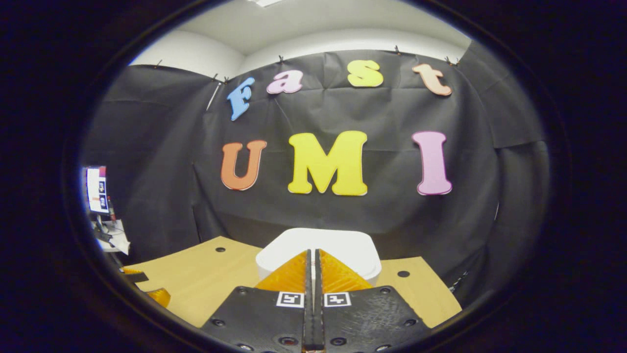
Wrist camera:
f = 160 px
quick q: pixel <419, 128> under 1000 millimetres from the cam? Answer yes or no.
yes

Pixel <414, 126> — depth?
54.3 centimetres

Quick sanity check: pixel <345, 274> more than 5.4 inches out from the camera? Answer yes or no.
no

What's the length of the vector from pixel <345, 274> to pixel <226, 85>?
149.0 centimetres

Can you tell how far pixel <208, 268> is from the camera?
45.4 centimetres

